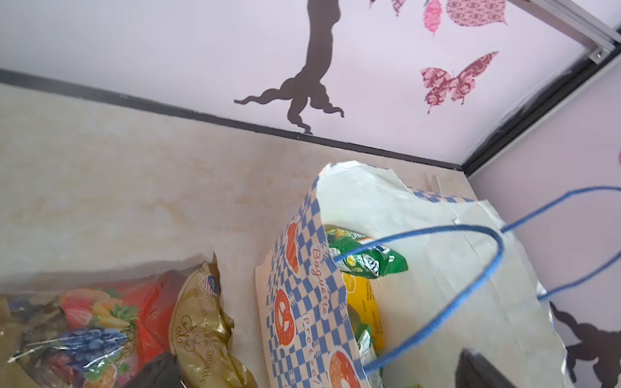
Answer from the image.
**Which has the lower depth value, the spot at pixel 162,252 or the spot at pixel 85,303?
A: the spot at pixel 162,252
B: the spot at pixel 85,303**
B

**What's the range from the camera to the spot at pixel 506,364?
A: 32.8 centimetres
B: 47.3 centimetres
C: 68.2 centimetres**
A

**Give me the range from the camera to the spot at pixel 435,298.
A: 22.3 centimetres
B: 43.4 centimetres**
B

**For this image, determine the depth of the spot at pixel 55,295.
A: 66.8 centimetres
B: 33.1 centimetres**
B

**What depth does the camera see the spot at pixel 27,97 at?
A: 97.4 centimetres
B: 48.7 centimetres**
B

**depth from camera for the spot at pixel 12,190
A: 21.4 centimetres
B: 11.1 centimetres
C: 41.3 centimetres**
C

